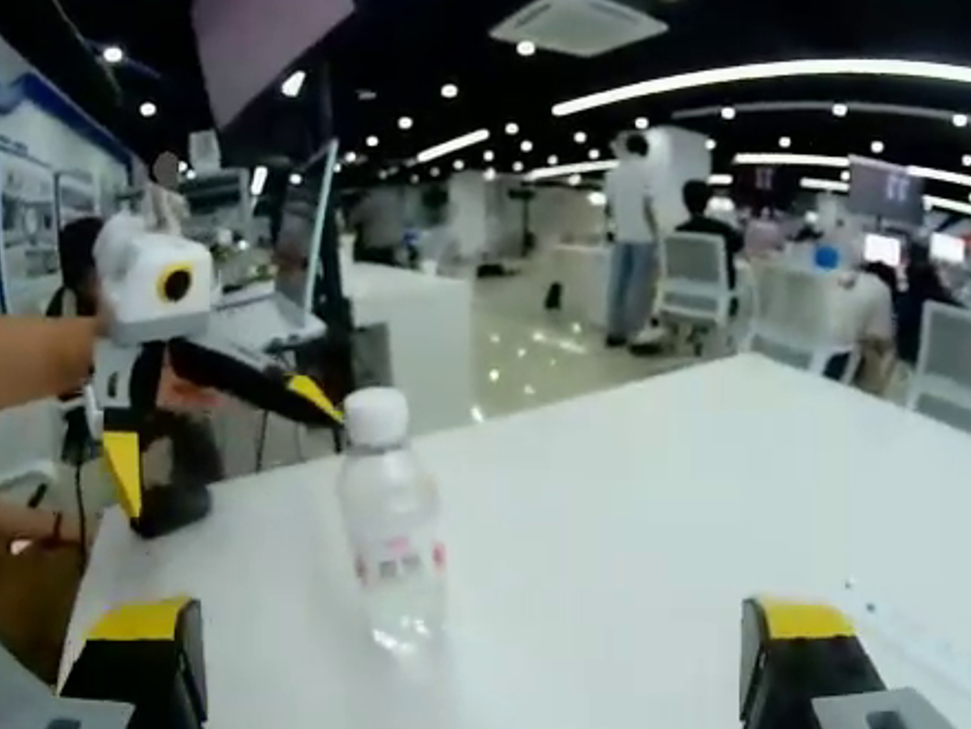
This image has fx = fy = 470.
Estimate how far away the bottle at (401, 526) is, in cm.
26.8
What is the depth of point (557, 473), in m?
0.500
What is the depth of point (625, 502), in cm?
43.8
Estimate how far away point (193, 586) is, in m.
0.332
